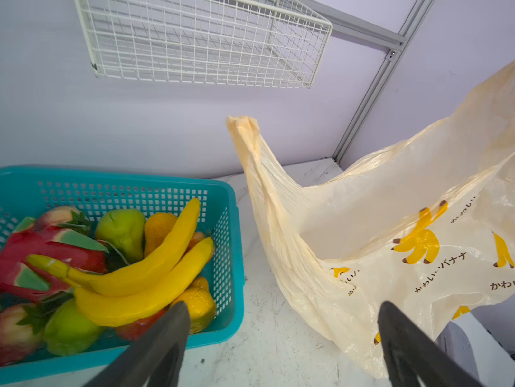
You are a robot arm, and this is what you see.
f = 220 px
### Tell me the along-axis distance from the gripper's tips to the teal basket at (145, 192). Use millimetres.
297

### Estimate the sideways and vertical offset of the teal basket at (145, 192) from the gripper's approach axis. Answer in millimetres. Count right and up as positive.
[-255, -94]

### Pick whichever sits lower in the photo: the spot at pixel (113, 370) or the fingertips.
the spot at pixel (113, 370)

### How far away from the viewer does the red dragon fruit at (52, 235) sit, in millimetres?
293

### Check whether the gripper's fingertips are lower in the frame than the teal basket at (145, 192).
yes

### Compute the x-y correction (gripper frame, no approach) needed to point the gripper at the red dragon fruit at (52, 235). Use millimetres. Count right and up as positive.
[-313, -95]

